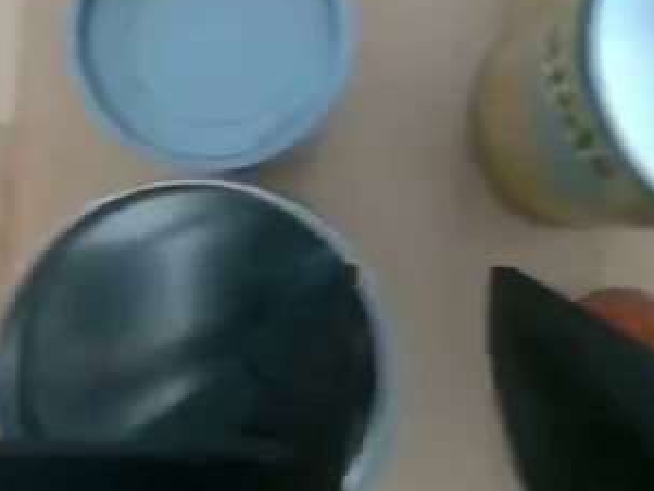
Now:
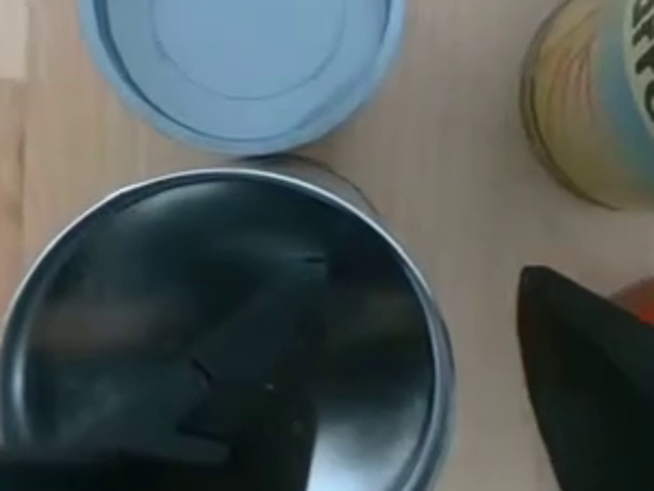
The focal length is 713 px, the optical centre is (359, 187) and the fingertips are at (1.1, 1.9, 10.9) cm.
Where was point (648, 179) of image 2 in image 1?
[570, 184]
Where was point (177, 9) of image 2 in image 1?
[153, 46]
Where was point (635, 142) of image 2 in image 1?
[554, 151]
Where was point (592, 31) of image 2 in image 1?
[523, 62]
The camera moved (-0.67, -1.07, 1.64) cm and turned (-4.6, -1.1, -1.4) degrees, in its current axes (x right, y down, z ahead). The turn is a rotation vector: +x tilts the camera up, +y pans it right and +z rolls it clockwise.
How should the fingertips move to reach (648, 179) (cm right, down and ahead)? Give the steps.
Match in image 1: (570, 184)
Lens distortion: small
Without the rotation = (570, 184) rotated by (4.6, 1.1, 1.4) degrees = (586, 132)
Disparity in x = 586 - 648 = -62 px
Pixels from centre = 586 - 359 = 227 px
Depth = (focal length * move right - pixels from centre * move ahead) / disparity = (713 * (-0.67) - 227 * 1.64) / (-62) = (-477.71 - 372.28) / (-62) = -849.99 / (-62) = 13.7 cm
Right of the camera = (x - centre x) * depth / focal length = (648 - 359) * 13.7 / 713 = 5.6 cm
Down from the camera = (y - centre y) * depth / focal length = (179 - 187) * 13.7 / 713 = -0.2 cm
From the fingertips = (right, down, depth) - fingertips = (5.6, -0.2, 13.7) - (1.1, 1.9, 10.9) = (4.5, -2.1, 2.8) cm
If I closed now, would that point be between the fingertips? no
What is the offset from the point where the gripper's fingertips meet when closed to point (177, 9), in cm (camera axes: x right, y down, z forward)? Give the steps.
Match in image 1: (153, 46)
Lens distortion: small
Without the rotation = (153, 46) rotated by (4.6, 1.1, 1.4) degrees = (168, -19)
Disparity in y = -19 - 9 = -28 px
Pixels from centre = -19 - 187 = -206 px
Depth = (focal length * move down - pixels from centre * move ahead) / disparity = (713 * (-1.07) - (-206) * 1.64) / (-28) = (-762.91 - (-337.84)) / (-28) = -425.07 / (-28) = 15.2 cm
Right of the camera = (x - centre x) * depth / focal length = (177 - 359) * 15.2 / 713 = -3.9 cm
Down from the camera = (y - centre y) * depth / focal length = (9 - 187) * 15.2 / 713 = -3.8 cm
From the fingertips = (right, down, depth) - fingertips = (-3.9, -3.8, 15.2) - (1.1, 1.9, 10.9) = (-5.0, -5.7, 4.3) cm
If I closed now, would that point be between the fingertips? no
